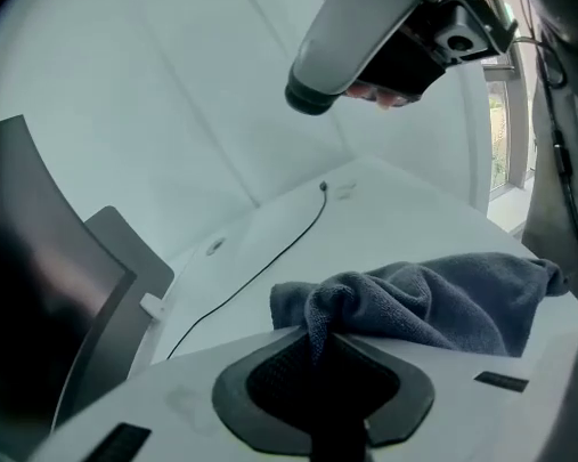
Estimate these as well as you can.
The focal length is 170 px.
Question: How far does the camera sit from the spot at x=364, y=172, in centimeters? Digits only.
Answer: 36.5

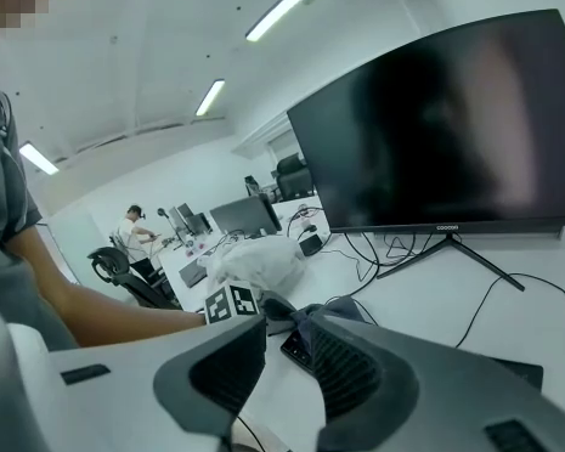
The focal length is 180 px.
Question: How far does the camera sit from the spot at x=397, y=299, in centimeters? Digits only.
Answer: 34.5

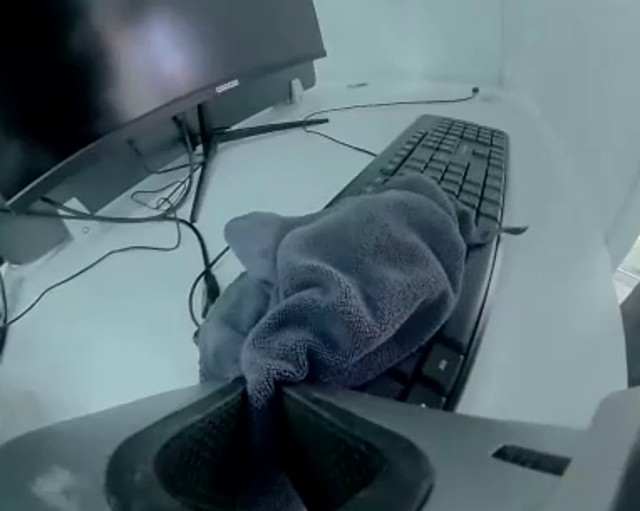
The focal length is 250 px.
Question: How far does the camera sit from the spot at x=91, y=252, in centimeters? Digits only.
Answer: 24.0

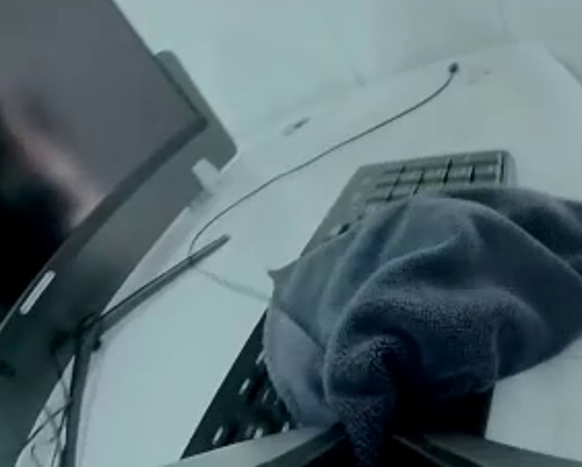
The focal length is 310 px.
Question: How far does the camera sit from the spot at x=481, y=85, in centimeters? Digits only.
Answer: 35.1

